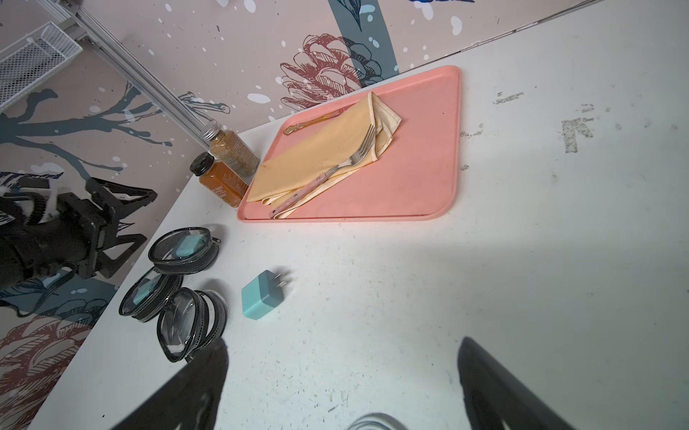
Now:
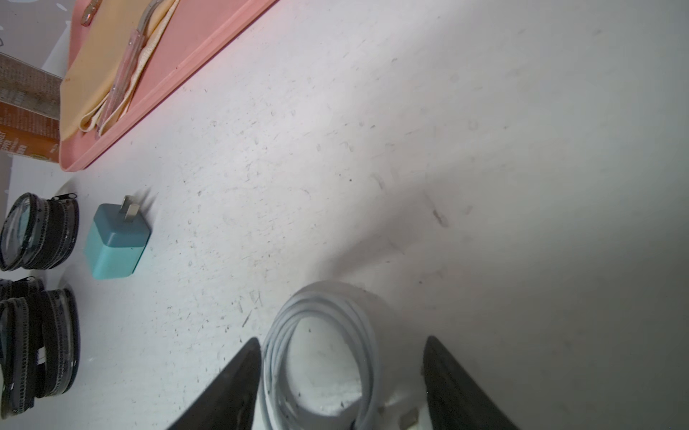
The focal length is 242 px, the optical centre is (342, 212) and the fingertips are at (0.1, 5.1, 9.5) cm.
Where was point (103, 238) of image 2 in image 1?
[261, 295]
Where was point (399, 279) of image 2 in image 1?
out of view
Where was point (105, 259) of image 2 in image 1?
[254, 307]
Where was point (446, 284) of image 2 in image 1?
out of view
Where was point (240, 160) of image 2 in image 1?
[363, 298]
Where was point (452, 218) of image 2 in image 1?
out of view
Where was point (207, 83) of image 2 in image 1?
[356, 233]
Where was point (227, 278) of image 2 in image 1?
[328, 371]
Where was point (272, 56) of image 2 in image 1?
[405, 250]
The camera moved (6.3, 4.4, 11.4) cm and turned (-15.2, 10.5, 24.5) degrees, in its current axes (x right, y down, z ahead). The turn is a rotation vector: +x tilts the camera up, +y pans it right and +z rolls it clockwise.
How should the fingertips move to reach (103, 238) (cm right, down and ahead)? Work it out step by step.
Same point in image 1: (261, 295)
Lens distortion: small
Without the rotation = (261, 295) rotated by (15.2, -10.5, -24.5) degrees = (247, 267)
Disparity in x = 247 - 103 = 144 px
Pixels from centre = 247 - 342 = -95 px
Depth = (focal length × move right - pixels from centre × move ahead) / disparity = (242 × 6.3 - (-95) × 11.4) / 144 = (1524.6 - (-1083)) / 144 = 2607.6 / 144 = 18.1 cm
Right of the camera ≈ -18.0 cm
Down from the camera ≈ 1.8 cm
Offset = (right, down, depth) - fingertips = (-18.0, 1.8, 18.1) - (0.1, 5.1, 9.5) = (-18.1, -3.3, 8.6) cm
If I closed now, would that point be between the fingertips? no
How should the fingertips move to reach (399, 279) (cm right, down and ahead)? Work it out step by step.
Same point in image 1: out of view, so can't triangulate
Depth by eye ≈ 10.7 cm
Right of the camera ≈ 2.6 cm
Down from the camera ≈ 2.8 cm
Offset = (right, down, depth) - fingertips = (2.6, 2.8, 10.7) - (0.1, 5.1, 9.5) = (2.5, -2.3, 1.2) cm
If I closed now, would that point be between the fingertips? no
